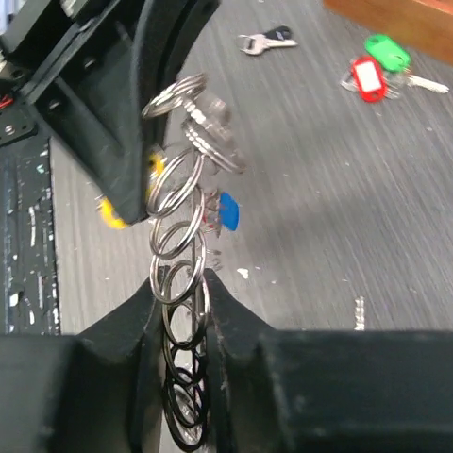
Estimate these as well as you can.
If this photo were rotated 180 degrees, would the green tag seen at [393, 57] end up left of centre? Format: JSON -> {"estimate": "yes"}
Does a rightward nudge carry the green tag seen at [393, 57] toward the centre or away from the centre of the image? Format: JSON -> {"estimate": "away from the centre"}
